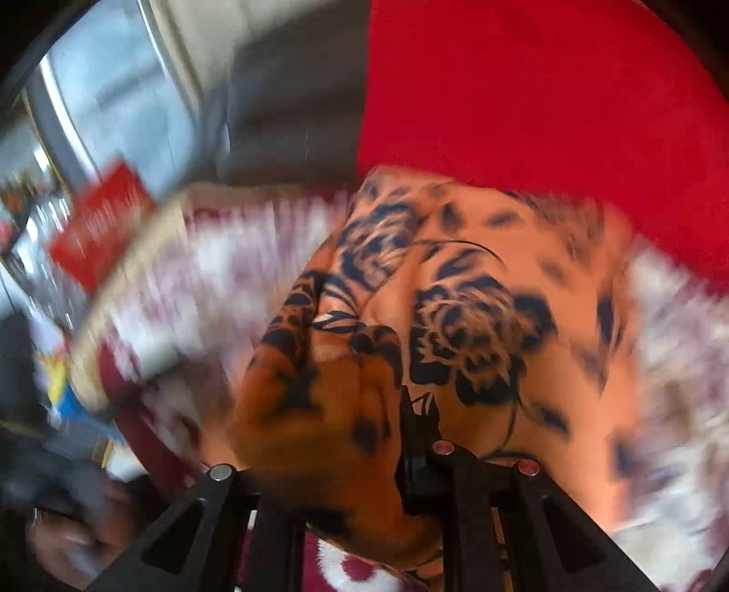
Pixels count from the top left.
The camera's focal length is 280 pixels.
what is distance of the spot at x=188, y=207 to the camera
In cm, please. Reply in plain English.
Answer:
That's 50.7 cm.
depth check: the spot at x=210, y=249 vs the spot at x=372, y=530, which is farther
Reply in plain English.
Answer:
Looks like the spot at x=210, y=249.
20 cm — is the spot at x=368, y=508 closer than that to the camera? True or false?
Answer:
true
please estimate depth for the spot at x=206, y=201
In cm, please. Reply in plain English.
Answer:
Approximately 50.6 cm.
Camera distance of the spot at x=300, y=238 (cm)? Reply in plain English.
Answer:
Maybe 39.4 cm.
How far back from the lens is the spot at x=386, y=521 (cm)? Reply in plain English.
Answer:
Roughly 6.6 cm from the viewpoint.
